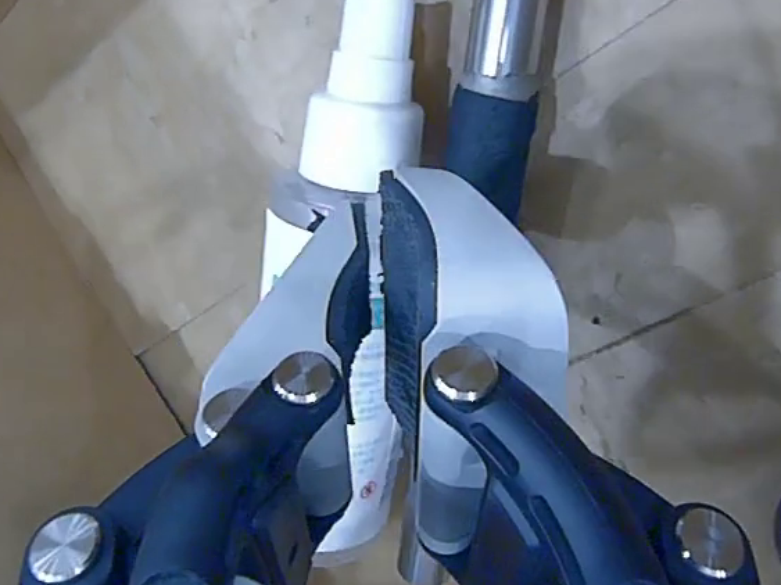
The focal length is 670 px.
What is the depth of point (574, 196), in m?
0.154
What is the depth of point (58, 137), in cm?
20.7
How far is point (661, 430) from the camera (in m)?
0.160
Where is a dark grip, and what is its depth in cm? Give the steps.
Pixel: (490, 135)
Opposite edges: (445, 144), (527, 160)
Span in pixels = sqrt((527 - 445)^2 + (160 - 144)^2) = 84 px
True span: about 1.8 cm
Distance from the camera = focal length * true span / span in pixels = 670 * 1.8 / 84 = 14.4 cm
